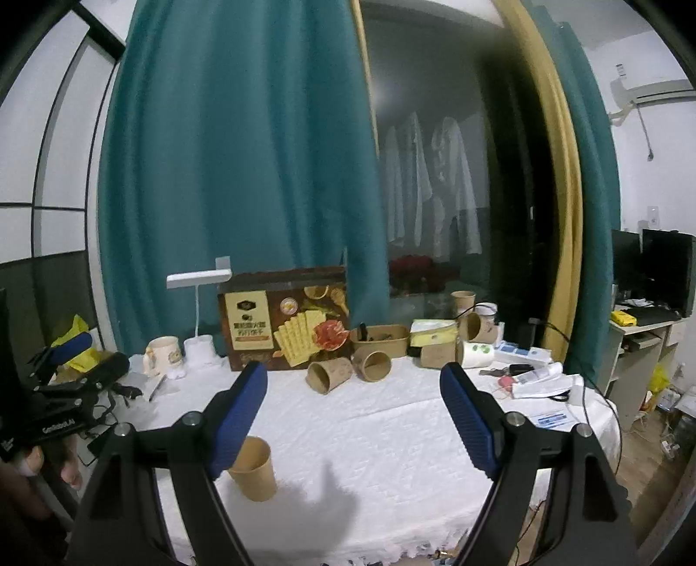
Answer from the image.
Prompt: Tell me the distance between the camera and pixel (467, 318).
[A] 33.8 cm
[B] 115.8 cm
[C] 62.6 cm
Response: C

Prompt: I want to know how far pixel (141, 370) is from pixel (467, 318).
[A] 93.5 cm
[B] 50.5 cm
[C] 173.1 cm
Response: A

Prompt: Work out how much farther pixel (311, 311) lies from the camera than pixel (361, 500) does.
[A] 143.8 cm
[B] 37.0 cm
[C] 283.7 cm
[D] 72.9 cm
Response: B

Prompt: Determine whether pixel (141, 370) is located at a distance greater than 30 cm from the camera.
[A] No
[B] Yes
Response: B

Prompt: Depth estimate for pixel (320, 81), please.
[A] 159.1 cm
[B] 97.1 cm
[C] 59.3 cm
[D] 260.5 cm
Response: C

Prompt: Give me the range from the camera to pixel (252, 218).
[A] 31.2 cm
[B] 329.6 cm
[C] 150.2 cm
[D] 68.5 cm
Response: D

Prompt: If you measured straight from pixel (252, 218) to pixel (320, 81) with a ruler, what would you get?
[A] 28.0 cm
[B] 45.6 cm
Response: B

Prompt: Checking: how far is pixel (310, 171) from my camera right now?
[A] 109.1 cm
[B] 69.3 cm
Response: B

